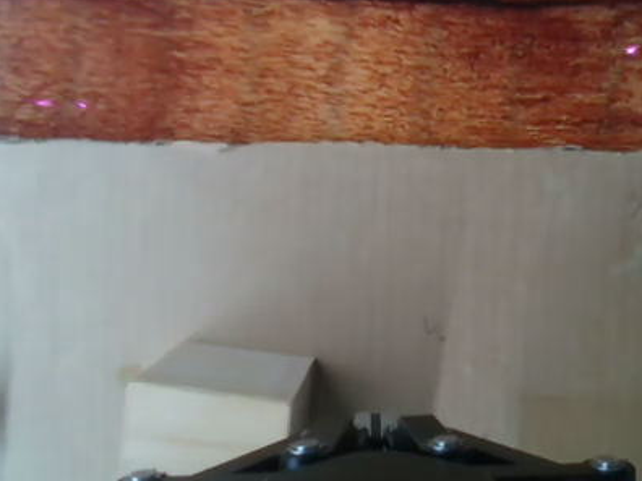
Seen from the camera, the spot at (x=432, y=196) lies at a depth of 31.4 centimeters.
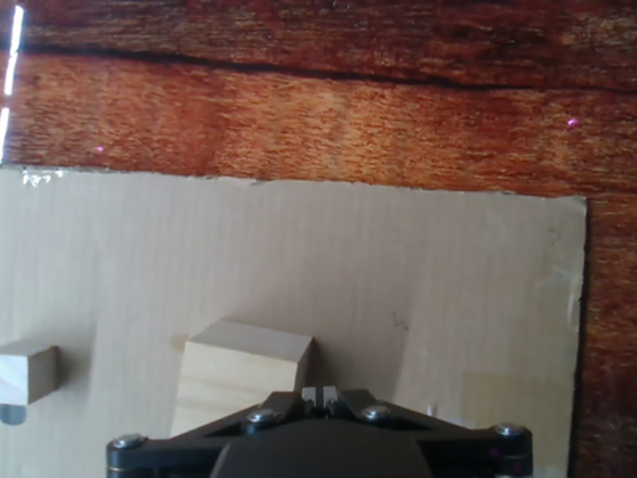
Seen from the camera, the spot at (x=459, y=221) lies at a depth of 35.1 centimeters.
